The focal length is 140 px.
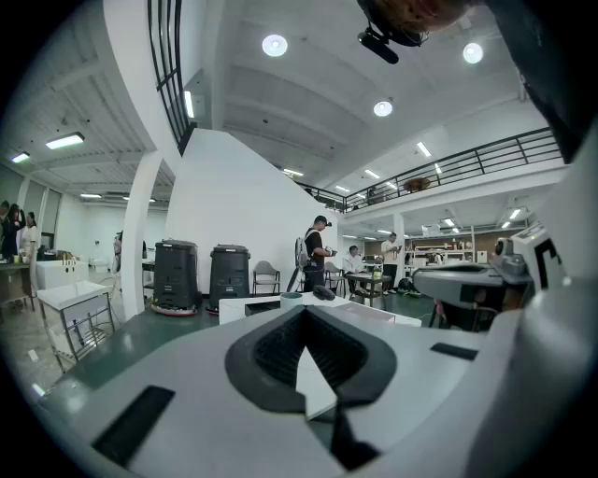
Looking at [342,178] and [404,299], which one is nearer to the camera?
[404,299]

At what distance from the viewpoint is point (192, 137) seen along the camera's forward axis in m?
2.173

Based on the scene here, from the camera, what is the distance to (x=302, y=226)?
10.976ft

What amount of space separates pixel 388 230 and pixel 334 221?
4.281 meters

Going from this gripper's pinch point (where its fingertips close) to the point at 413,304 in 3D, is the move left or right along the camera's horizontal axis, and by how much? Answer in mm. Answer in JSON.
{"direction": "right", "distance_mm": 2332}

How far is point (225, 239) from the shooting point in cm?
249.5

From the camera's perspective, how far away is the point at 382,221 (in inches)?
209.00

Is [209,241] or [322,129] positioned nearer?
[209,241]

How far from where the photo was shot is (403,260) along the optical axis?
3.602 meters

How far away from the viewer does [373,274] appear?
8.001ft

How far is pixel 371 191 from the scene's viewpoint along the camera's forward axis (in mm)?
5635

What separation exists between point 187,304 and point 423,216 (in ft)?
20.436

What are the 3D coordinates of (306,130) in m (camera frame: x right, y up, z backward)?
(0.271, 4.404, -4.899)

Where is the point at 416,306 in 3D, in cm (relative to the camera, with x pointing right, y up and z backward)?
(229.7, -136.1, -216.0)

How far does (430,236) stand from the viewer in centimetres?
316.4

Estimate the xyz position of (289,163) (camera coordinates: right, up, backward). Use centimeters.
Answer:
(-60.5, 407.9, -715.7)

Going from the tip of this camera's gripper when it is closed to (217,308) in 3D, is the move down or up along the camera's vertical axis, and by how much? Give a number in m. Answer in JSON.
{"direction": "down", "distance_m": 0.944}

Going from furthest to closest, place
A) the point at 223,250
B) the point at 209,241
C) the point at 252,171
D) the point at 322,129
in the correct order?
the point at 322,129, the point at 252,171, the point at 209,241, the point at 223,250

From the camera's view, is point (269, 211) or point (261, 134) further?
point (261, 134)

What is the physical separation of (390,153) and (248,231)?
6.414 meters

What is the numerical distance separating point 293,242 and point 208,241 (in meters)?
1.771

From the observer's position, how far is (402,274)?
3.541 m

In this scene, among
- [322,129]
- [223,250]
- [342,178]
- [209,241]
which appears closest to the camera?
[223,250]

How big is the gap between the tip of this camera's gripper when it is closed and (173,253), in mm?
2221

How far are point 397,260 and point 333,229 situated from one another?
1981mm

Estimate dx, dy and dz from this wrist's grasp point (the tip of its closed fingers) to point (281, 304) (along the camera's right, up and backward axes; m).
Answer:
(-0.070, -0.169, -0.330)

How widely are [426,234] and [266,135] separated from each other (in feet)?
22.529
